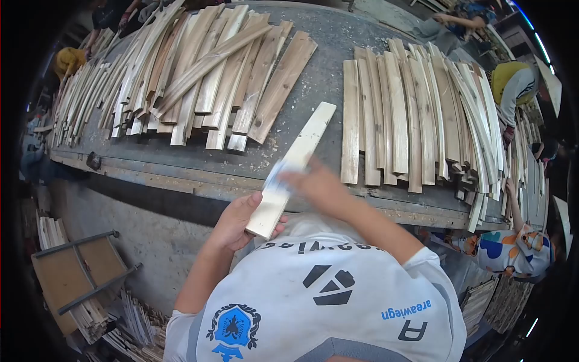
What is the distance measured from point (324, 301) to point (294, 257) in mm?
71

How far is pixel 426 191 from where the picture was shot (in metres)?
0.577

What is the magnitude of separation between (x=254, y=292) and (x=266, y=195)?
0.184m

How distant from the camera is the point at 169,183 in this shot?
493 millimetres

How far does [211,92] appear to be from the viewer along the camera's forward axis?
1.294 feet

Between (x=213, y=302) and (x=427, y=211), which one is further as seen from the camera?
(x=427, y=211)

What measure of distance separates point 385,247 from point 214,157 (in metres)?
0.509

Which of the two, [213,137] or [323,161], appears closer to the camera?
[213,137]

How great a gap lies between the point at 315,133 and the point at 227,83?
28.1 centimetres

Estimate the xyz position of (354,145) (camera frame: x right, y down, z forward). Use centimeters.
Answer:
(15.9, -13.4, 51.9)

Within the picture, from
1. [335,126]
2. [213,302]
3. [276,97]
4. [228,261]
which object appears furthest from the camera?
[335,126]

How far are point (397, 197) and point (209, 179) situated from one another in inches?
23.74

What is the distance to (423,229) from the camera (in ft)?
4.316

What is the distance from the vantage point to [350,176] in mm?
520

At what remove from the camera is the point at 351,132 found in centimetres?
52.3

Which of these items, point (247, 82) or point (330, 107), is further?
point (330, 107)

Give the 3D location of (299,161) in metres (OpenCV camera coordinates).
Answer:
(0.000, -0.061, 0.379)

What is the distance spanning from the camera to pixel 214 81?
392mm

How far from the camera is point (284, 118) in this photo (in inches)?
21.06

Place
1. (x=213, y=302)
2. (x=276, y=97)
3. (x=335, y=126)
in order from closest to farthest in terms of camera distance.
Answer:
(x=213, y=302) < (x=276, y=97) < (x=335, y=126)

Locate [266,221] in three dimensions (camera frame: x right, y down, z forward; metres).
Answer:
(-0.056, 0.051, 0.304)

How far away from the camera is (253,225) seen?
0.972 feet

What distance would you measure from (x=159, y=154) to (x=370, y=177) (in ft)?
2.308
